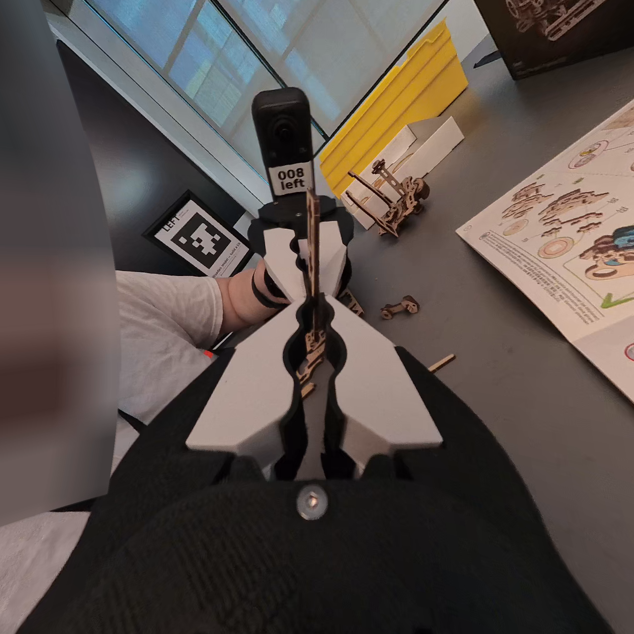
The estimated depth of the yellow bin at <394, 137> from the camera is 19 in.
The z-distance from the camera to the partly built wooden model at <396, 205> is 13 in.
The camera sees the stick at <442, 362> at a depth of 7 in.
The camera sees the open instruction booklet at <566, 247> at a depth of 6 in.
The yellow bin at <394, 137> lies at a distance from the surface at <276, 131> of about 15 in.
